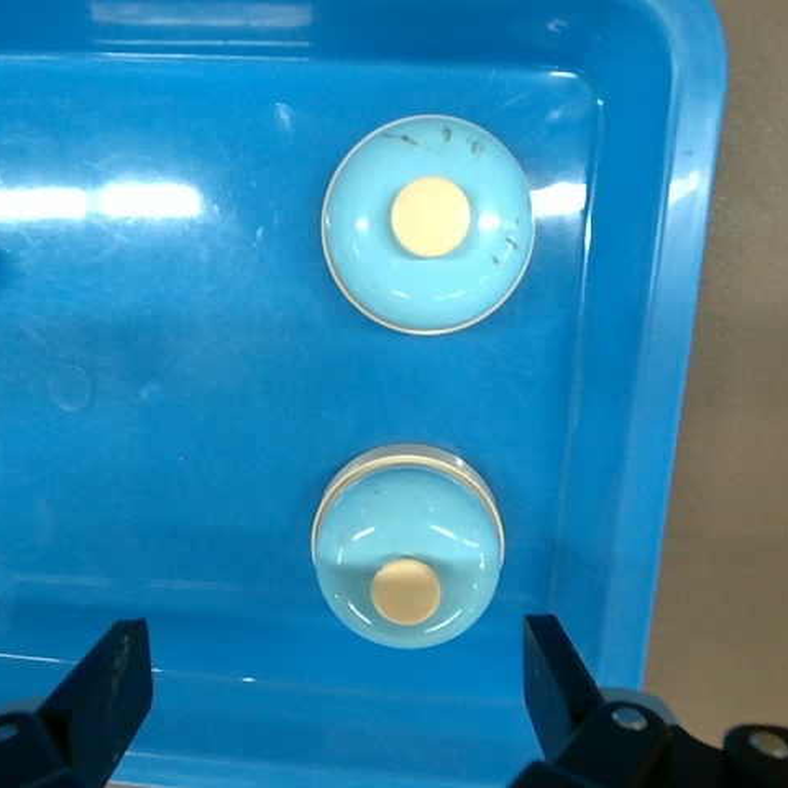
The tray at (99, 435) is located 11 cm from the end effector's fingertips.
